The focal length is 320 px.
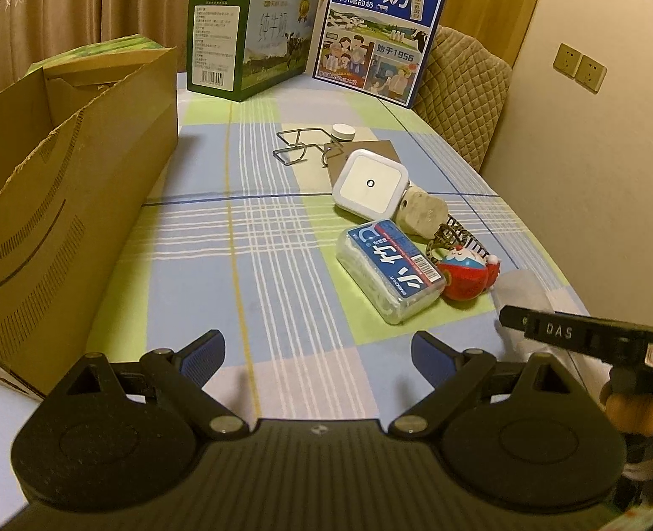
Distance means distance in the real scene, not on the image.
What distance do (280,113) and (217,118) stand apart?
3.95 inches

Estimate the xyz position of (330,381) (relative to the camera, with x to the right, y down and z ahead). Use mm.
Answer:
(3, 77, 200)

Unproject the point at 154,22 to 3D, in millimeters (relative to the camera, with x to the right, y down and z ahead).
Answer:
(-747, -1059, 911)

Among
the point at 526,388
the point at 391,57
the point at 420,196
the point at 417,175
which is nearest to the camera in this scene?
the point at 526,388

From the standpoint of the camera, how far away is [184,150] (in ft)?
1.126

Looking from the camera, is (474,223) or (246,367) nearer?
(246,367)

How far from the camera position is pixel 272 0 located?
1.220 feet

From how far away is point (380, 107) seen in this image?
55.6 centimetres

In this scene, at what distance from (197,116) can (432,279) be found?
40.0 cm

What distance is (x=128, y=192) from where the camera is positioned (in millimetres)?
229

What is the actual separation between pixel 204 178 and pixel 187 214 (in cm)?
6.2

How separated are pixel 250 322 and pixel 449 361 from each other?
15.3cm

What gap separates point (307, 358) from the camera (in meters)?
0.209

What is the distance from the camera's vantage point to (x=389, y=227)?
269 mm

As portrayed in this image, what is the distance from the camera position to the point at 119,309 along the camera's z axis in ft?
0.647

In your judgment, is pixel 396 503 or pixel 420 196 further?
pixel 420 196

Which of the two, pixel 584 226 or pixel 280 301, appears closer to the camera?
pixel 280 301

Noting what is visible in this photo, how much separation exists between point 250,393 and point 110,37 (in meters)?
1.471

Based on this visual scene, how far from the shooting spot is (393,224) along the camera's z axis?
274 mm

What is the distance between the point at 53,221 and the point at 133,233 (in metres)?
0.123

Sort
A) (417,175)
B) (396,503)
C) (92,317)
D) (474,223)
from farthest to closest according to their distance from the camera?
1. (417,175)
2. (474,223)
3. (92,317)
4. (396,503)

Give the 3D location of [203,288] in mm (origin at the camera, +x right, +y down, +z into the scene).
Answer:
(-93, 18, 228)

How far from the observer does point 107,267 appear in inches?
8.14
